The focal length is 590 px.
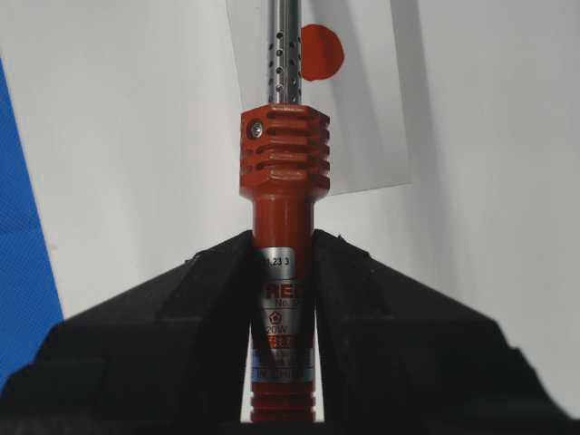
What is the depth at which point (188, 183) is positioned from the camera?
22.8cm

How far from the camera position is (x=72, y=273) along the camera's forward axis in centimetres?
23.4

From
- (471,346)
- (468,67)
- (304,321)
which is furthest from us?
(468,67)

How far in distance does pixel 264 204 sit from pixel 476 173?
0.11m

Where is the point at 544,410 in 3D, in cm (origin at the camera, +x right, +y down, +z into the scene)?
(3.0, 2.1, 6.7)

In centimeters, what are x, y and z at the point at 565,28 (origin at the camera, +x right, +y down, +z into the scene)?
(10.3, -7.3, 21.7)

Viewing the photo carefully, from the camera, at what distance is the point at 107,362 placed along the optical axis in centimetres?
7.5

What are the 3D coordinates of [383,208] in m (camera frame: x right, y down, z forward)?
(0.038, -0.007, 0.227)

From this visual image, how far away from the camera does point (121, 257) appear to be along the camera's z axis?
0.764ft

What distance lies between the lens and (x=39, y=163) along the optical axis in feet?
0.75

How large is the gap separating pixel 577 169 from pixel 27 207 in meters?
0.21

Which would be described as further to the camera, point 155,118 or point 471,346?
point 155,118

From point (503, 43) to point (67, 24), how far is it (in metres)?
0.16

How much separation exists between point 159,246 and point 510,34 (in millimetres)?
155

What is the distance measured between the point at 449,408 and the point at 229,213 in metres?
0.17

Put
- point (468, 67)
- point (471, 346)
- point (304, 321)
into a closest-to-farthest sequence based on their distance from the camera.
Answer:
point (471, 346), point (304, 321), point (468, 67)

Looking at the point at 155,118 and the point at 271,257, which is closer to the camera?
the point at 271,257

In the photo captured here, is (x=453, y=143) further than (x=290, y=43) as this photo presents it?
Yes

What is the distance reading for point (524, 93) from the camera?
0.22 m

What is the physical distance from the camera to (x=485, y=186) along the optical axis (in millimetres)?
225

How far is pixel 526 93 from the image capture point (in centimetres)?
22.0

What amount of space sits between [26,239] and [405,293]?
0.607 feet

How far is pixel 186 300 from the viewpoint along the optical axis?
0.314ft
